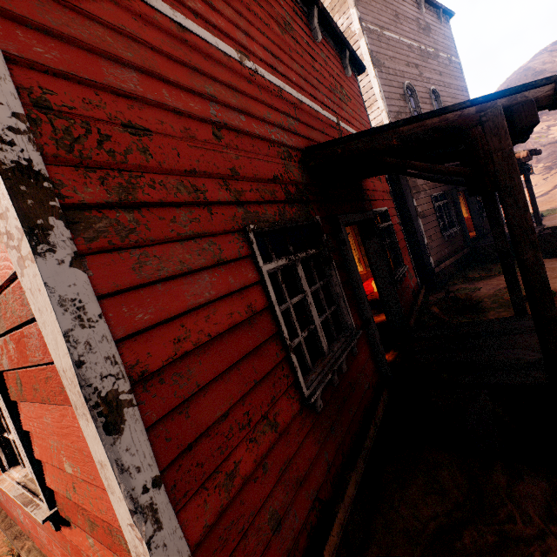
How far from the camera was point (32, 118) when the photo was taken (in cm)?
120

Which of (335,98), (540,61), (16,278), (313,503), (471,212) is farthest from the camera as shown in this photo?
(540,61)

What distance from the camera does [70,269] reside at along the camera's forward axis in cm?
117

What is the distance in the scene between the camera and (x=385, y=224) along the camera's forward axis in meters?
5.99

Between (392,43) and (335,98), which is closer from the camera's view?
(335,98)

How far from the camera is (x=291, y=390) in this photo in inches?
87.0

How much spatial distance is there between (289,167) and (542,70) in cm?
7448

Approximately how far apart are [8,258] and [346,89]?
695cm

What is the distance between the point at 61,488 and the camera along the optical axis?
1.74m

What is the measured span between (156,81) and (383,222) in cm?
555

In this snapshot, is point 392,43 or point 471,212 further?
point 471,212

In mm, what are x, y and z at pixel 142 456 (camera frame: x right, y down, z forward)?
(-597, 781, 1222)

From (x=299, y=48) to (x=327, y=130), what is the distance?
4.18 ft

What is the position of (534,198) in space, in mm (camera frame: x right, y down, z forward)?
(9635, -2993, 10469)

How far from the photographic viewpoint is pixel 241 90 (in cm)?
262

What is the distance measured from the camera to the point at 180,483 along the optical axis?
53.3 inches

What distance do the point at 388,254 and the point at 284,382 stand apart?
4801 mm

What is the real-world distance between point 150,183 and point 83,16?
940mm

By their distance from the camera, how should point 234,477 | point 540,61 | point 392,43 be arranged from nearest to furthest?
point 234,477
point 392,43
point 540,61

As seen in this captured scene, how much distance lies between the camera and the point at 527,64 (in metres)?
52.4

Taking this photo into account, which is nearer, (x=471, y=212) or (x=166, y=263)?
(x=166, y=263)

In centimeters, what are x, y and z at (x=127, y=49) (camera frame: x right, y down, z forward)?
(-92, -139, 169)

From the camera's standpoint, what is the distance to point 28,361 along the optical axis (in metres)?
1.45
